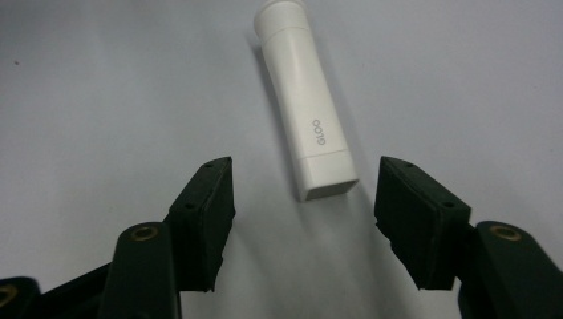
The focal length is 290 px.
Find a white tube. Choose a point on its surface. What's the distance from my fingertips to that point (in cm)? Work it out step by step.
Where the fingertips would meet: at (303, 176), depth ~ 11.2 cm
White tube: at (303, 96), depth ~ 11.2 cm
Forward = object depth - fingertip depth = 11.2 - 11.2 = 0.0 cm
Right of the fingertips ~ 0.0 cm
Down from the fingertips ~ -3.1 cm
Distance = sqrt(forward**2 + right**2 + down**2) = sqrt(0.0**2 + 0.0**2 + (-3.1)**2) = 3.1 cm
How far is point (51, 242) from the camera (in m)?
0.108
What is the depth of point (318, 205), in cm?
11.6
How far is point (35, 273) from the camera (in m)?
0.103
